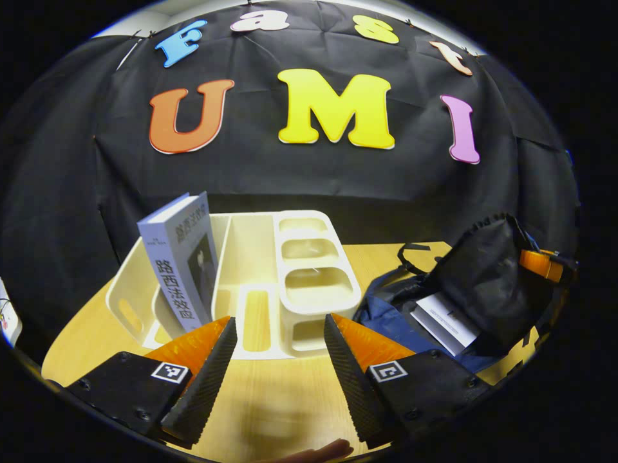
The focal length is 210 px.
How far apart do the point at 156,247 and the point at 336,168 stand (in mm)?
501

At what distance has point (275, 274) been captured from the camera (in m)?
0.414

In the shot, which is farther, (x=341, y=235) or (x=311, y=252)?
(x=341, y=235)

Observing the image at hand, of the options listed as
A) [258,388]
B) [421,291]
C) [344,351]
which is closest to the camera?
[344,351]

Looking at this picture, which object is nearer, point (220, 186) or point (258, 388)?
point (258, 388)

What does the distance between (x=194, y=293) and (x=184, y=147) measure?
19.79 inches

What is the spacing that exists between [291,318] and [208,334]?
0.404ft

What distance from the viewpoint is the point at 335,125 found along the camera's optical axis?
1.611 ft

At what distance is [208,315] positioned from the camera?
0.845ft

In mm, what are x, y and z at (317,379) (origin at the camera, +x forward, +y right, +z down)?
(211, 22, 232)

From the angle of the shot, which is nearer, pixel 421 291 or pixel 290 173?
pixel 421 291

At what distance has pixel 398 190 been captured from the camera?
0.561 metres

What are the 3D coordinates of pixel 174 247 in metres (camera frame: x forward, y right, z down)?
(0.176, -0.138, 0.019)

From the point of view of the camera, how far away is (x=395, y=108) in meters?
0.489

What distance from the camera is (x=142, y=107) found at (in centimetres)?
37.2

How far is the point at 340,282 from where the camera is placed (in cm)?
25.4

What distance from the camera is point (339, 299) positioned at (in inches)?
8.94

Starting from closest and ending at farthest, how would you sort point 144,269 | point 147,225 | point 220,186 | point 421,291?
point 147,225 < point 144,269 < point 421,291 < point 220,186

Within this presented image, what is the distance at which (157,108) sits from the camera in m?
0.392

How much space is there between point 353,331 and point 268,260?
0.991ft

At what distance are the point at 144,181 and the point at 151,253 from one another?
0.521 meters

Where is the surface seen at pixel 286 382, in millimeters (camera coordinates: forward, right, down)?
(202, -21, 231)

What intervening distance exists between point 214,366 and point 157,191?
0.640 metres
